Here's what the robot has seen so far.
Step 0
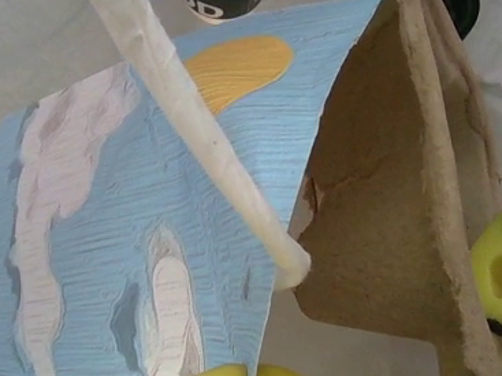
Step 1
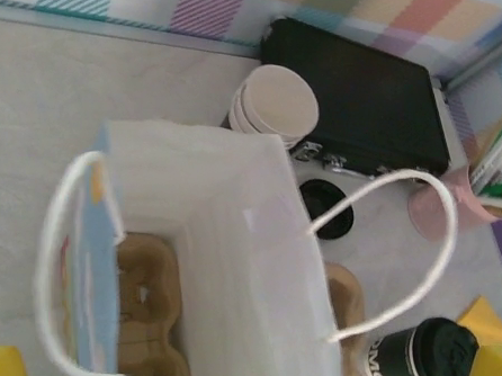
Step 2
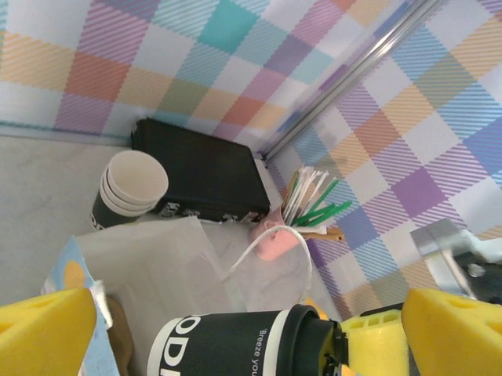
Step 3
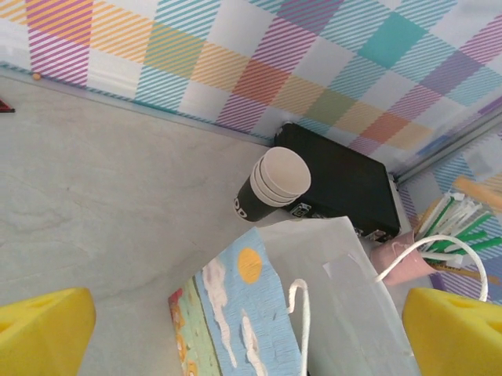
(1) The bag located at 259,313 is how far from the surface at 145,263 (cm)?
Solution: distance from the surface at 145,263 to the bag located at 259,313 is roughly 26.6 centimetres
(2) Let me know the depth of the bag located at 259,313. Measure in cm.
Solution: In this image, the depth of the bag located at 259,313 is roughly 24.8 centimetres.
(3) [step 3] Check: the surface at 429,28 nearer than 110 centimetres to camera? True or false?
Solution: true
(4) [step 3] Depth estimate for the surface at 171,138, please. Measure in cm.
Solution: In camera coordinates, the surface at 171,138 has a depth of 59.9 centimetres.
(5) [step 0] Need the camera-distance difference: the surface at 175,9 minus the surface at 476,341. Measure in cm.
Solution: The depth of the surface at 175,9 minus the depth of the surface at 476,341 comes out to 28.5 centimetres.
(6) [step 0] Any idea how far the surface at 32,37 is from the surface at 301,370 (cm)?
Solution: The straight-line distance between the surface at 32,37 and the surface at 301,370 is 30.1 centimetres.
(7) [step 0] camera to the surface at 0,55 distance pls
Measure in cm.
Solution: From the lens, the surface at 0,55 is about 38.3 centimetres away.
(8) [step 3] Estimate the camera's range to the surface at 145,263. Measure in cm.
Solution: Measured from the camera, the surface at 145,263 is 46.0 centimetres away.
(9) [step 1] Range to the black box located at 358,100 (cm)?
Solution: Looking through the camera, the black box located at 358,100 is about 65.3 centimetres away.
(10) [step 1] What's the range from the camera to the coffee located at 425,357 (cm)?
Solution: The coffee located at 425,357 sits 46.3 centimetres from the camera.
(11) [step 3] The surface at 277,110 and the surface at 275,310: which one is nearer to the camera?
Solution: When the surface at 277,110 and the surface at 275,310 are compared by distance to the camera, the closer is the surface at 275,310.
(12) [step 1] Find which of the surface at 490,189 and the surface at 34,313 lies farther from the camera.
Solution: Of the surface at 490,189 and the surface at 34,313, the more distant from the viewpoint is the surface at 490,189.
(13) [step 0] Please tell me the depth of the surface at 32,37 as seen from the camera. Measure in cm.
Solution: From the lens, the surface at 32,37 is about 38.8 centimetres away.
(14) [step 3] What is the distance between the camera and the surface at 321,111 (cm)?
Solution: The distance from the camera to the surface at 321,111 comes out to 68.8 centimetres.
